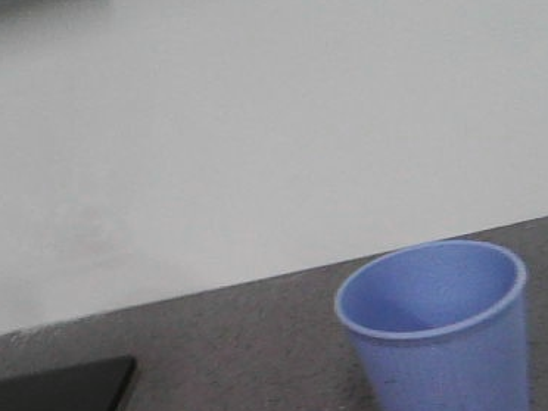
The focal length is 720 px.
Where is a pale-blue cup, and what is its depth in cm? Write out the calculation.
Position in the image: (444, 370)
Opposite edges: (367, 376), (528, 371)
Apparent size = √((528 - 367)² + (376 - 371)²) = 161 px
Actual size ≈ 6.8 cm
Depth = focal length · actual size / apparent size = 720 · 6.8 / 161 = 30.4 cm
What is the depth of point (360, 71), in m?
0.51
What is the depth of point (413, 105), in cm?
52.2
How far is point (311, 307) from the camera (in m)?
0.54
